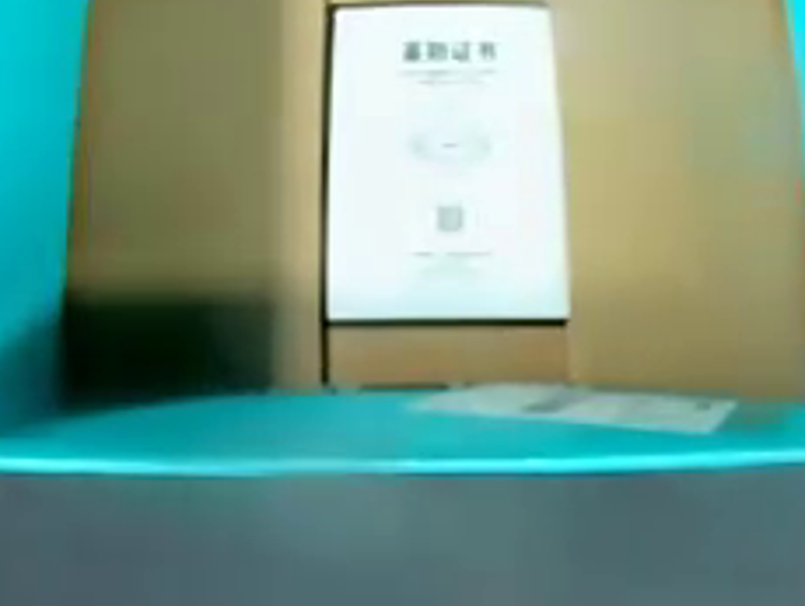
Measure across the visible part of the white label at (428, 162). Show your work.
Physical size ≈ 11.3 cm
Opposite edges: (330, 162), (561, 162)
Size in pixels = 561 - 330 = 231 px
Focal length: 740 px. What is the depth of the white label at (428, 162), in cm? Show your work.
Distance from the camera = focal length × physical size / size in pixels = 740 × 11.3 / 231 = 36.2 cm
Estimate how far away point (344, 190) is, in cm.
34.7
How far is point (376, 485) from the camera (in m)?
0.35
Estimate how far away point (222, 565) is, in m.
0.35
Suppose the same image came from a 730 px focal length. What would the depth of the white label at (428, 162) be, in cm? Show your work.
Distance from the camera = focal length × physical size / size in pixels = 730 × 11.3 / 231 = 35.7 cm
